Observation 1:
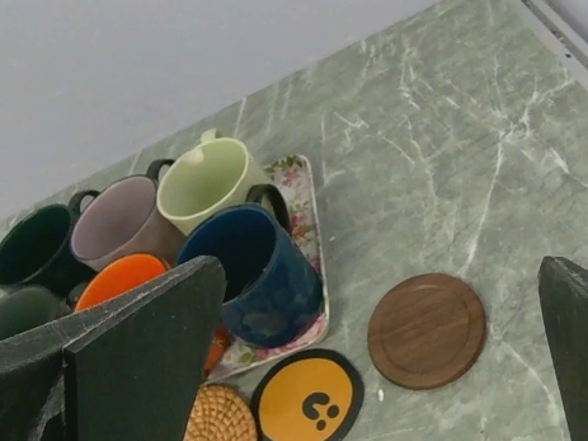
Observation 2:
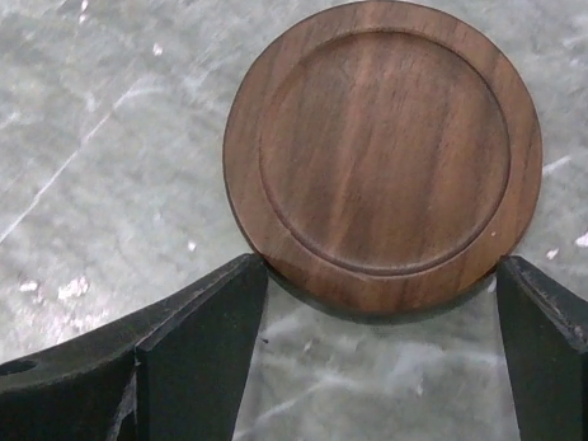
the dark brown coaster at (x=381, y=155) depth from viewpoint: 152 mm
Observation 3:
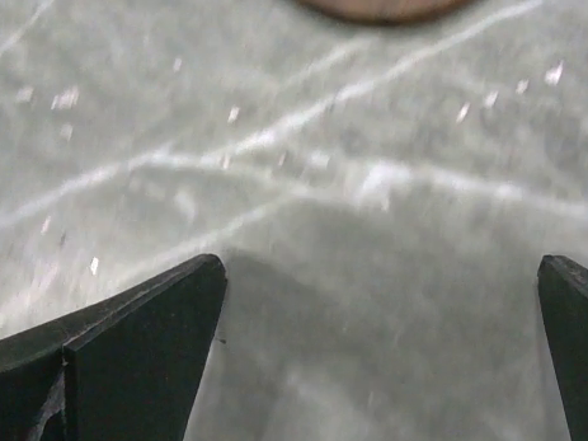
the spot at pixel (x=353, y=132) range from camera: 160 mm
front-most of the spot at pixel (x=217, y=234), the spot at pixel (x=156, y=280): the spot at pixel (x=156, y=280)
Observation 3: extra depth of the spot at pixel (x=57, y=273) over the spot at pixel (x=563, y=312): 53 mm
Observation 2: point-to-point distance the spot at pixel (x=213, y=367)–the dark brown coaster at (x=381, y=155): 72 mm
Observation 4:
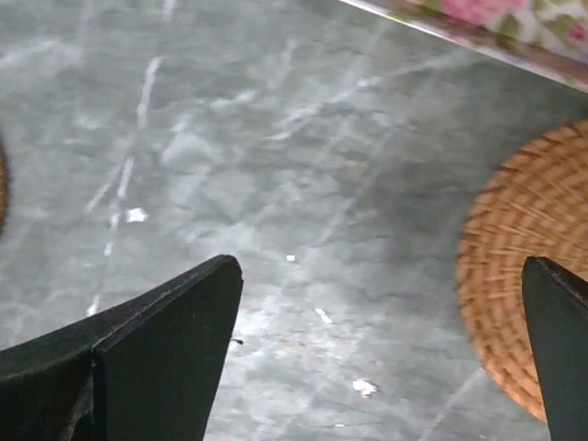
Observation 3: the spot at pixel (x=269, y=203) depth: 162 mm
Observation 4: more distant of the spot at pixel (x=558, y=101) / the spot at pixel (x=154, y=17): the spot at pixel (x=154, y=17)
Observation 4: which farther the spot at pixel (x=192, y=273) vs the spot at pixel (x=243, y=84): the spot at pixel (x=243, y=84)
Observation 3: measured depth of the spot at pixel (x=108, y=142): 172 mm
